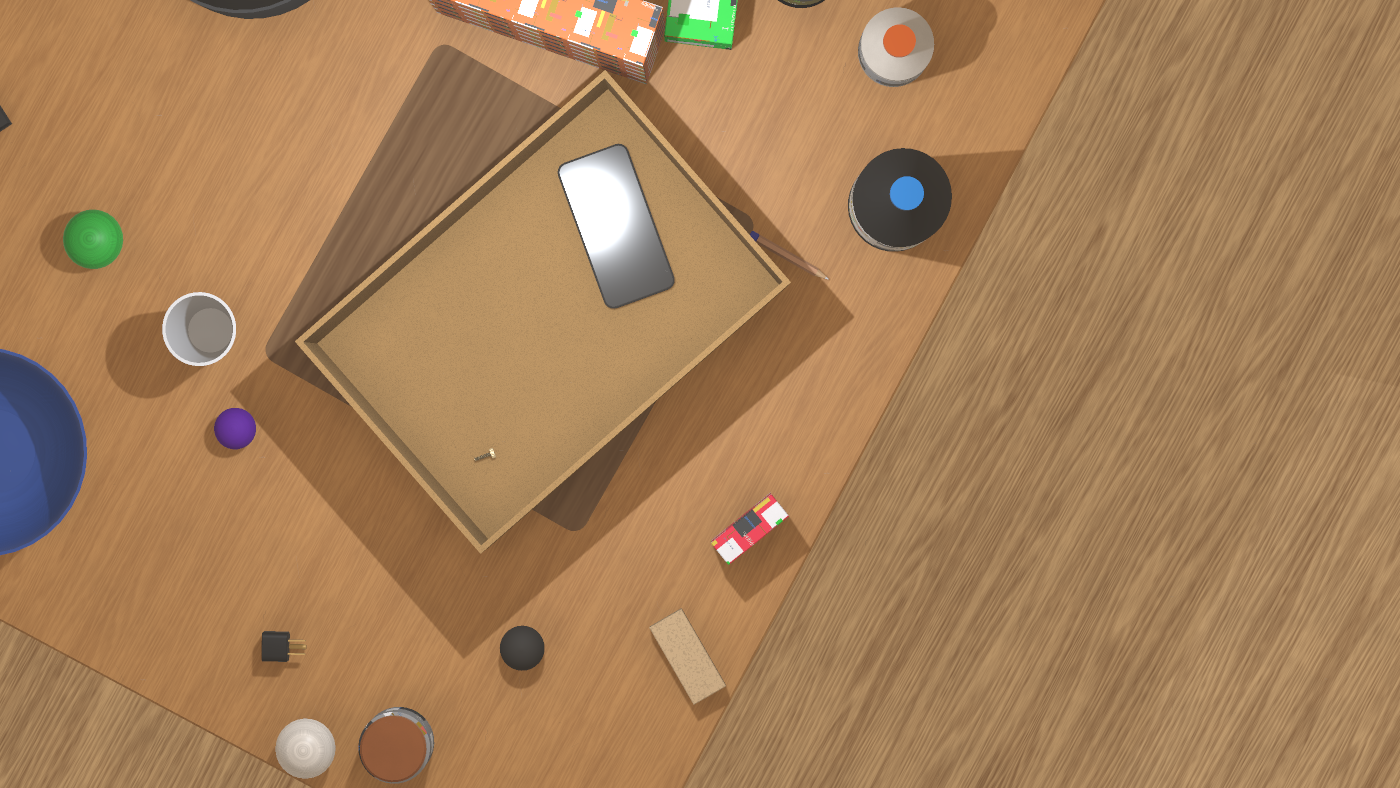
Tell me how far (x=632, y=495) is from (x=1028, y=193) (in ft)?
3.50

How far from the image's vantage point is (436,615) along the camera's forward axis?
4755 mm

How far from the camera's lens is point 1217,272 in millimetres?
5672

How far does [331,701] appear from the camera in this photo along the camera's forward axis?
4.75 meters

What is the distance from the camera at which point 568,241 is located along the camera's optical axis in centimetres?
475.1

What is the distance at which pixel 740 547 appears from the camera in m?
4.68

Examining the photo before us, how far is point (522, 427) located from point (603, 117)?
30.6 centimetres

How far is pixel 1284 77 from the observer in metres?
5.67

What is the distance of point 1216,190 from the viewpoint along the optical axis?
5.67m

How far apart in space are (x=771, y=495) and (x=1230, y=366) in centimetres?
113.2

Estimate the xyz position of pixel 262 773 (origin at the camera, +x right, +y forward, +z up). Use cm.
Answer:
(-49.9, 567.3, -43.3)

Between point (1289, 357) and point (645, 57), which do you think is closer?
point (645, 57)

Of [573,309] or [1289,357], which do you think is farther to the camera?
[1289,357]

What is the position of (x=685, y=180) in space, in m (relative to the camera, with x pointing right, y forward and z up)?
(-0.014, 4.751, 0.204)

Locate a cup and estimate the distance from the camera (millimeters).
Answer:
(199, 329), 4751 millimeters

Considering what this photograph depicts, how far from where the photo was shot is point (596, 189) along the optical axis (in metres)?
4.74

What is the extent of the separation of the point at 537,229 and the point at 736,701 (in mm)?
1071
